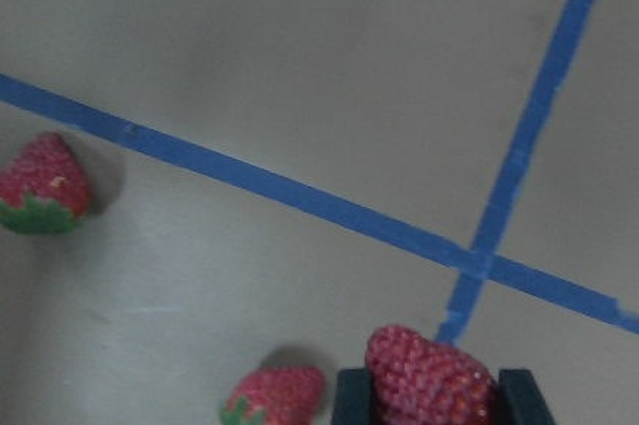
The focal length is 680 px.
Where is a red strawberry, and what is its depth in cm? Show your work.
Location: (434, 393)
Edge pixels: (380, 421), (492, 408)
Span in the image = √((492 - 380)² + (421 - 408)²) = 113 px
True span ≈ 2.3 cm
Distance from the camera = focal length · true span / span in the image = 680 · 2.3 / 113 = 13.8 cm
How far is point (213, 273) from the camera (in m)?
0.258
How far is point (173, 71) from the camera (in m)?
0.250
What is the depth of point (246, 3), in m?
0.246
